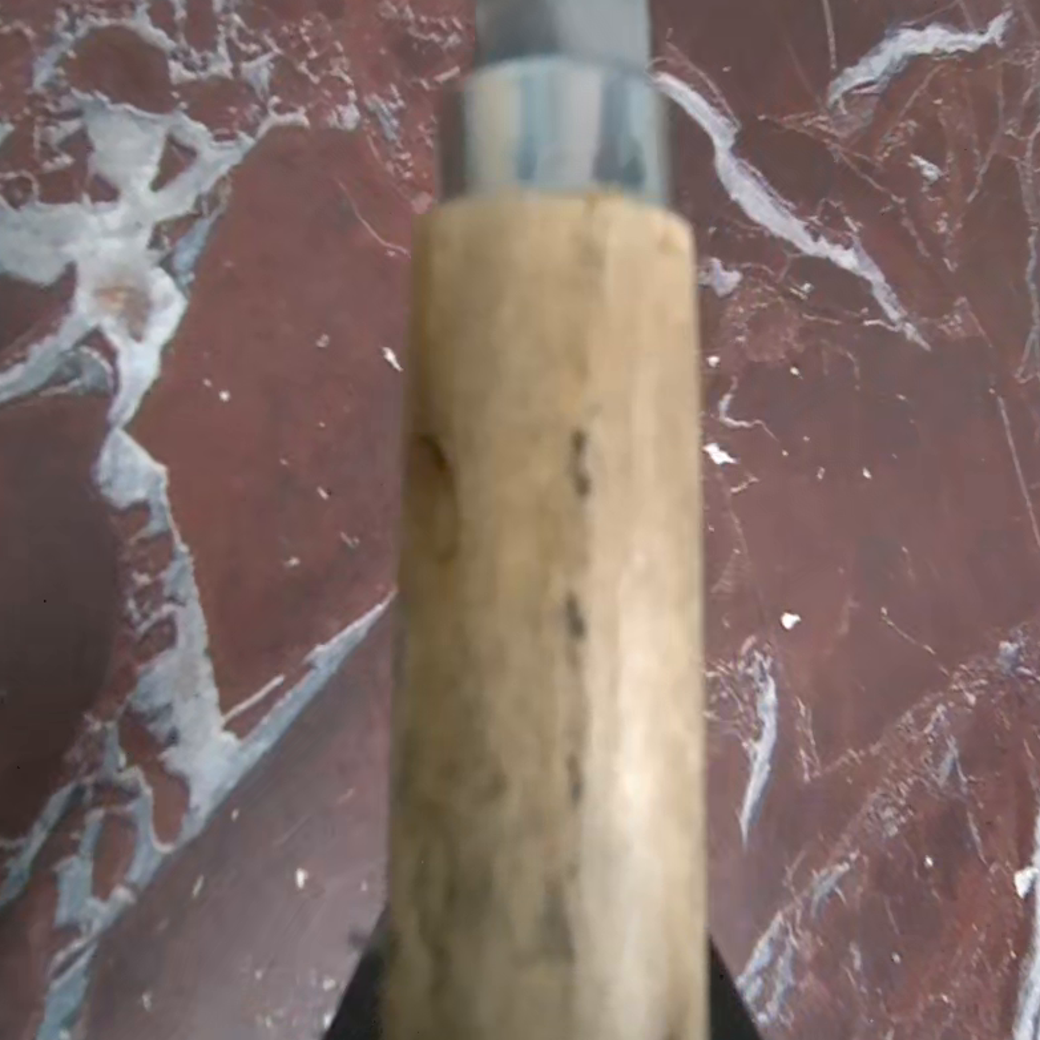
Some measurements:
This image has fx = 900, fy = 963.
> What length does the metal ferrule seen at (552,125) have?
15 millimeters
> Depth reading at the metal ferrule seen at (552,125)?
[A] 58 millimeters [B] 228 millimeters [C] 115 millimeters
[A] 58 millimeters
